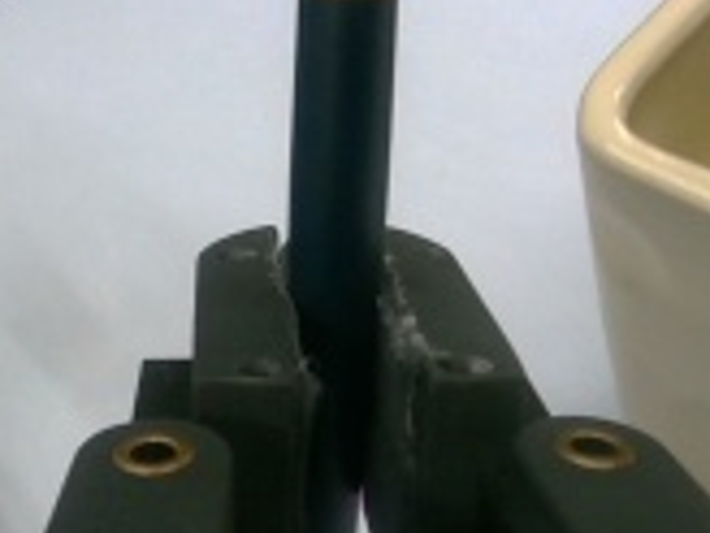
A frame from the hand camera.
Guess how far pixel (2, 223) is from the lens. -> Pixel (2, 223) sits about 14.5 inches away.
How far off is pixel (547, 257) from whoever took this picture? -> Maybe 11.0 inches.
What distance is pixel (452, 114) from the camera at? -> It's roughly 13.0 inches from the lens.
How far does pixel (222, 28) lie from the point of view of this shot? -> Pixel (222, 28) sits about 15.9 inches away.
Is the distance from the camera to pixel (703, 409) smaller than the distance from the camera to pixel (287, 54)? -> Yes
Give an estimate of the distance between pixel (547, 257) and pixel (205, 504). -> ~8.8 inches
